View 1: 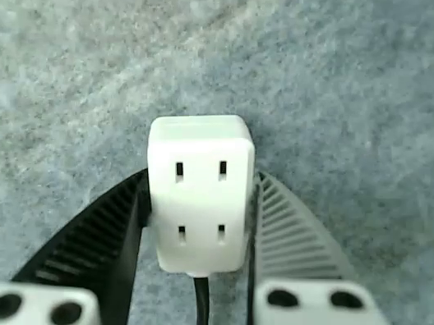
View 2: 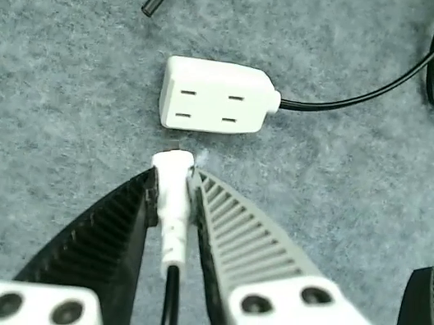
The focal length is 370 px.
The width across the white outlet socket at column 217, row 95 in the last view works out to 3 cm.
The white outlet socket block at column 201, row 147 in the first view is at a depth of 10 cm.
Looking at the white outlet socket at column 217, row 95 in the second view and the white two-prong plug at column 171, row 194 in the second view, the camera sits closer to the white two-prong plug.
